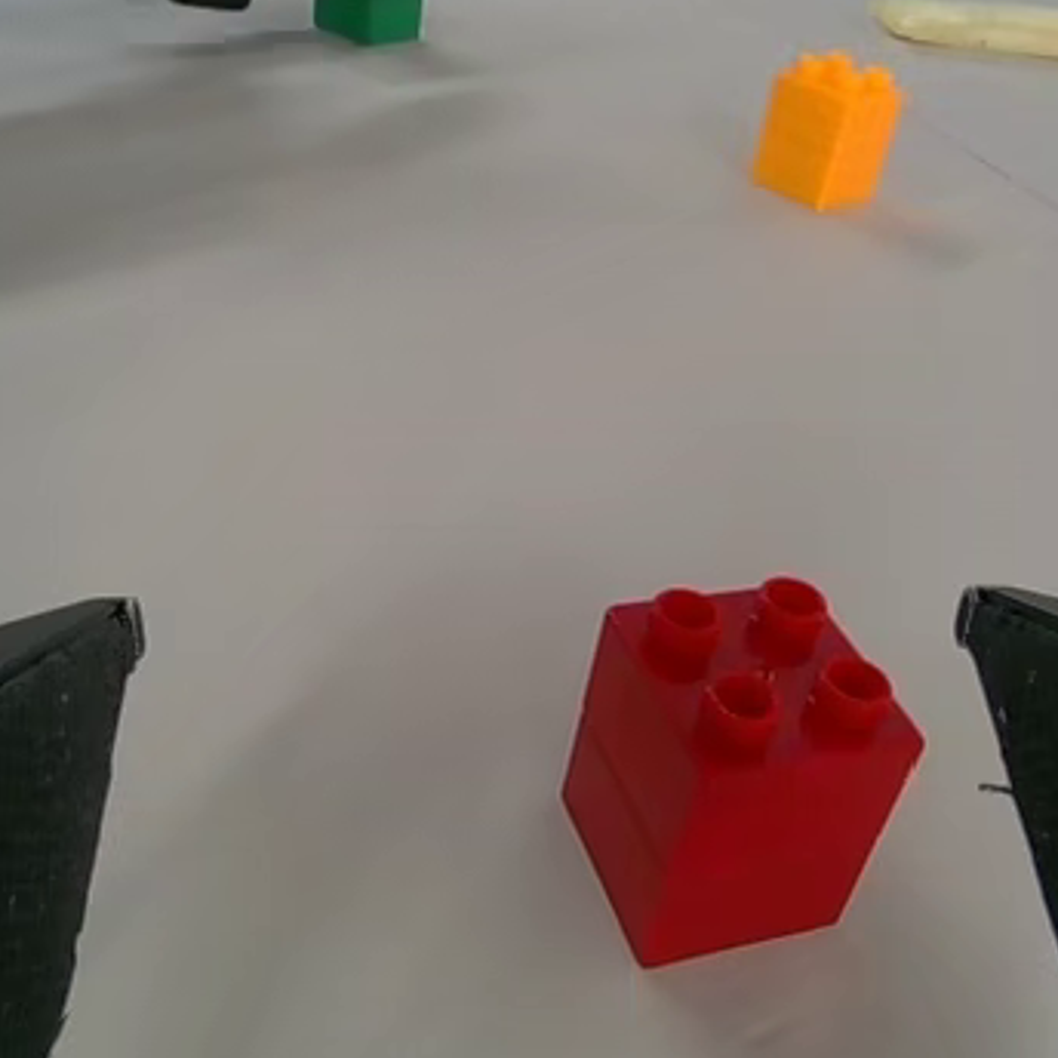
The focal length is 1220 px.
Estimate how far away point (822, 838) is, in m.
0.15
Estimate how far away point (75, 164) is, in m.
0.34
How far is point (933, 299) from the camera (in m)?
0.35
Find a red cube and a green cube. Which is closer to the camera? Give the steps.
Red cube: pixel (748, 751), depth ≈ 14.3 cm
Green cube: pixel (373, 19), depth ≈ 46.8 cm
Compare the depths: 14.3 < 46.8
Answer: red cube
